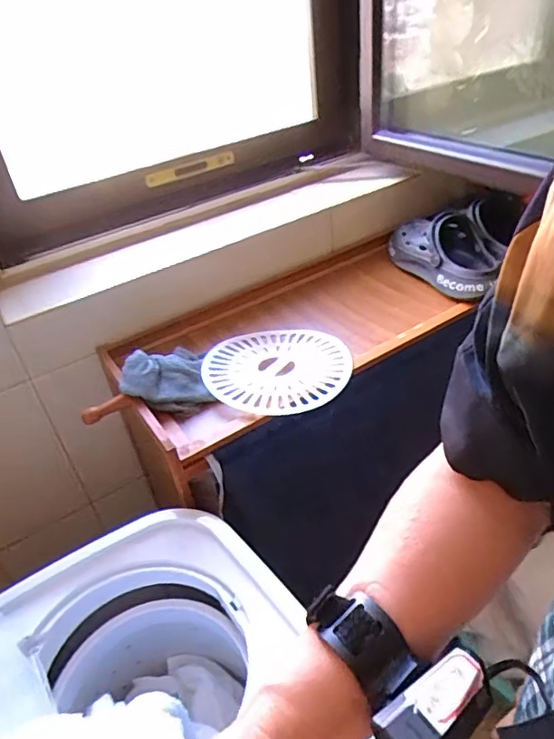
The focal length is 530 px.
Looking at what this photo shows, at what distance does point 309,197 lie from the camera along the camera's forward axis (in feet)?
3.79

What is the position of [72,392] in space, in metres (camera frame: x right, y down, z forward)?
(-0.342, 0.039, 0.890)

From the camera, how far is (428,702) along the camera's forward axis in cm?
26.8

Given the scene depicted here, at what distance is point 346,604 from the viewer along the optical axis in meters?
0.31

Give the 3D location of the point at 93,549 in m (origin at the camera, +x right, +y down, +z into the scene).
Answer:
(-0.226, 0.222, 0.655)

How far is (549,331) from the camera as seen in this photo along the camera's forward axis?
24.5 cm

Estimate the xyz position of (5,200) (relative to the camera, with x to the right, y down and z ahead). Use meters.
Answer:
(-0.459, -0.286, 0.899)

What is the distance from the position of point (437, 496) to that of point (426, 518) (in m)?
0.02

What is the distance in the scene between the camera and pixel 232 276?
975mm

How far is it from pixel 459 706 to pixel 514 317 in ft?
0.64

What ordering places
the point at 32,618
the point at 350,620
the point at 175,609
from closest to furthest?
the point at 350,620
the point at 32,618
the point at 175,609

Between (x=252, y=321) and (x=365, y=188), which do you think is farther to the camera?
(x=365, y=188)

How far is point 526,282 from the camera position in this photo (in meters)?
0.26

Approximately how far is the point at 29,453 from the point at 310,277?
59.6 cm

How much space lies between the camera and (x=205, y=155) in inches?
42.71

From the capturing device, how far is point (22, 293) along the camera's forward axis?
3.104ft

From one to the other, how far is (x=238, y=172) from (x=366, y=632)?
3.337 ft

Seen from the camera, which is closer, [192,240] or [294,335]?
[294,335]

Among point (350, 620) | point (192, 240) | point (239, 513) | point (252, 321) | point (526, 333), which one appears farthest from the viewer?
point (192, 240)

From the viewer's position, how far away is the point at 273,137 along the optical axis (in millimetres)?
1150

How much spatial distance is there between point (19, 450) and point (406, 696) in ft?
2.57

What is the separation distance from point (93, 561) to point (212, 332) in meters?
0.43

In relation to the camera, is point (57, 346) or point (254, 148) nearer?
point (57, 346)
